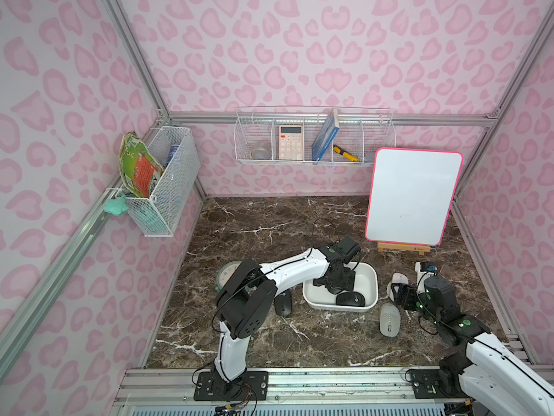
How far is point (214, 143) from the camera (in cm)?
107.1
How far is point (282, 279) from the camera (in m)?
0.532
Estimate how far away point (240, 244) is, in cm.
106.3
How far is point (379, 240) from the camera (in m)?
1.012
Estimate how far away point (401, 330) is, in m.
0.848
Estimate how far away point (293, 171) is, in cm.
117.7
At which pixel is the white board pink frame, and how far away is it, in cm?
(411, 195), 92.4 cm
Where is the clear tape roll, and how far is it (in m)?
(258, 153), 0.992 m
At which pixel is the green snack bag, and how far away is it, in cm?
(139, 168), 75.7 cm
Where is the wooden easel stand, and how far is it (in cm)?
(381, 246), 101.5 cm
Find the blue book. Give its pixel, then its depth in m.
(323, 141), 0.914 m
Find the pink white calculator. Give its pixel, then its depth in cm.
(291, 145), 96.8 cm
